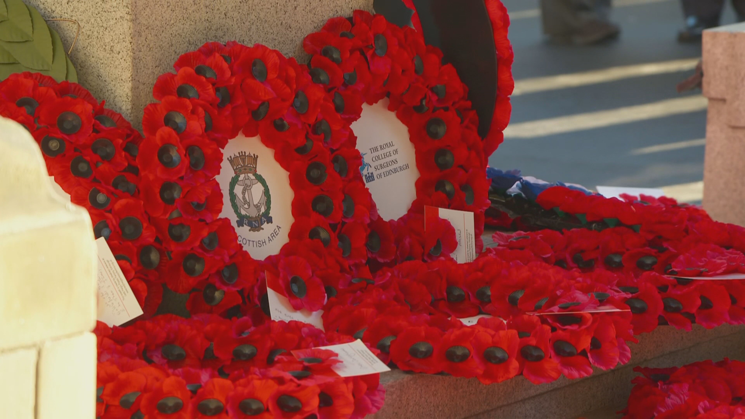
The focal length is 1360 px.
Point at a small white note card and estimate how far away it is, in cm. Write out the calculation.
Position in the image: (355, 359)
Edge pixels: (293, 351), (390, 369)
Size in pixels = sqrt((390 - 293)**2 + (369 - 351)**2) = 99 px
Real size ~ 12.8 cm
Depth = focal length * real size / size in pixels = 1360 * 12.8 / 99 = 175.8 cm
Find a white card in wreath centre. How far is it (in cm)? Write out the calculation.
Position in the image: (256, 196)
Edge pixels: (241, 133), (270, 254)
Size in pixels = sqrt((270 - 241)**2 + (254 - 133)**2) = 124 px
Real size ~ 19.1 cm
Depth = focal length * real size / size in pixels = 1360 * 19.1 / 124 = 209.5 cm
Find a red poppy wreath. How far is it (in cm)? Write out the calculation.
Position in the image: (404, 130)
Edge pixels: (357, 11), (448, 253)
Size in pixels = sqrt((448 - 357)**2 + (253 - 11)**2) = 259 px
Real size ~ 43.3 cm
Depth = focal length * real size / size in pixels = 1360 * 43.3 / 259 = 227.4 cm
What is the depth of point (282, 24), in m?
2.188
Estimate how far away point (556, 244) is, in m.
2.315
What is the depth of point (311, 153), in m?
2.092
